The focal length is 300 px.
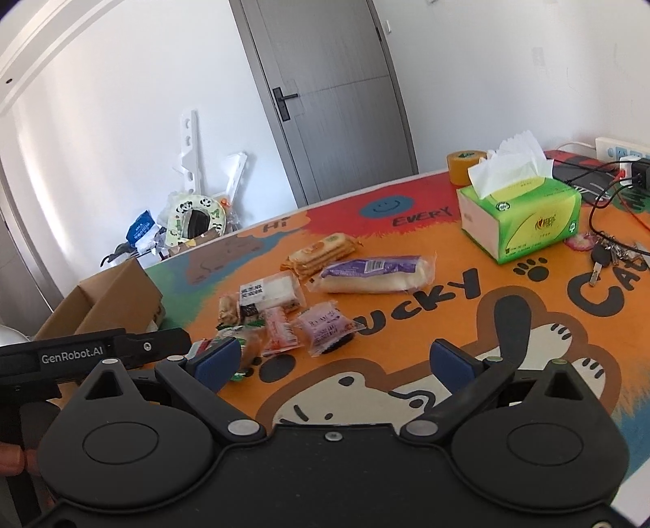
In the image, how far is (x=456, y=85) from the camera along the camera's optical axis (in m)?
1.03

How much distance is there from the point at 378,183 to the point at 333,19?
1185 millimetres

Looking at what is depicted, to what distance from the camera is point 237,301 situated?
352 mm

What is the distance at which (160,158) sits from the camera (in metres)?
1.73

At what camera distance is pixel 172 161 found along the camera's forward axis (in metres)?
1.75

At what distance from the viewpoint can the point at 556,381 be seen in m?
0.07

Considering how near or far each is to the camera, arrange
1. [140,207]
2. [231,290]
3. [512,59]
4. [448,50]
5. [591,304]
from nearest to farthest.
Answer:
[591,304], [231,290], [512,59], [448,50], [140,207]

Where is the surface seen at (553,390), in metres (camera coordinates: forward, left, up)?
(0.071, -0.069, -0.038)

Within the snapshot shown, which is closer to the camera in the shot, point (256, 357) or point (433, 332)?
point (433, 332)

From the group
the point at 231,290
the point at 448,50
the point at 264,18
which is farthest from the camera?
the point at 264,18

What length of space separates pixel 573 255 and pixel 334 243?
29.6 cm

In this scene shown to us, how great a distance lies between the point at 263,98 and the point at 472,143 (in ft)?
4.18

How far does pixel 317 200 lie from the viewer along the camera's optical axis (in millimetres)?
2025

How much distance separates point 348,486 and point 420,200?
19.53 inches

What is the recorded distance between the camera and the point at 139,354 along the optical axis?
143 millimetres

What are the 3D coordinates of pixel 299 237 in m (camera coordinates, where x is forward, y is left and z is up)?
(0.498, 0.057, 0.051)

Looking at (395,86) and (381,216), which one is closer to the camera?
(381,216)

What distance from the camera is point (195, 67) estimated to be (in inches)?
58.16

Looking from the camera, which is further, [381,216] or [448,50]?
[448,50]

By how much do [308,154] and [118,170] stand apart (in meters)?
1.41

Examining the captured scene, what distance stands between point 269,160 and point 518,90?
153.8 cm

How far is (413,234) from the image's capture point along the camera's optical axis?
1.322ft

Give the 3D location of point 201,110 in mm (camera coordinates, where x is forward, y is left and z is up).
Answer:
(1628, 850, 1014)
